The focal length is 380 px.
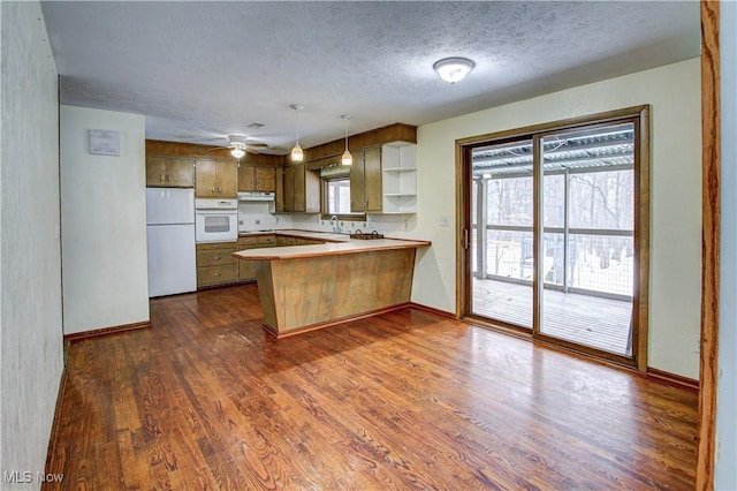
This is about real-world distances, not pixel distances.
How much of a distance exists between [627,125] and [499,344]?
2.29 m

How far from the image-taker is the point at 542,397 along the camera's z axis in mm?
2723

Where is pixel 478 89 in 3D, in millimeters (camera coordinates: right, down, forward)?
(1003, -1424, 3488)

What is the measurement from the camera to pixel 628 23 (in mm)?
2297

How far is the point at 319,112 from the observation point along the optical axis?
4.25m

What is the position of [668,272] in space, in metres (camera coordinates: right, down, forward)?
(2.33, 0.21, 2.97)

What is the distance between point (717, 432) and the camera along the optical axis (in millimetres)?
508

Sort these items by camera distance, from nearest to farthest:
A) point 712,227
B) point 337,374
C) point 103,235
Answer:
point 712,227
point 337,374
point 103,235

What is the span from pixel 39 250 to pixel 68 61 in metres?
1.71

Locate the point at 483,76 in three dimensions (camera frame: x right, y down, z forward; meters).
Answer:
(0.95, -1.39, 3.16)

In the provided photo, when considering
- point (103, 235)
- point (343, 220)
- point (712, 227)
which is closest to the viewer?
point (712, 227)

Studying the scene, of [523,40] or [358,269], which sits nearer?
[523,40]

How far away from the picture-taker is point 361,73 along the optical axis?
3086mm

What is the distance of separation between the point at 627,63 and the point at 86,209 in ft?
16.7

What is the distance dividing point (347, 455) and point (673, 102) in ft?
11.1

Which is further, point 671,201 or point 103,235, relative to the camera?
point 103,235

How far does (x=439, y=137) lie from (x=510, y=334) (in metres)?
2.46

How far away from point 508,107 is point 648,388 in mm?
2821

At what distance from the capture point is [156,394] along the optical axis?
277 centimetres

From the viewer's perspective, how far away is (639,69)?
3.00 meters

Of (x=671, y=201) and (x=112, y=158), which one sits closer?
(x=671, y=201)

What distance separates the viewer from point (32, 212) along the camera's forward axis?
1.85m

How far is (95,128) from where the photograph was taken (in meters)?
4.00
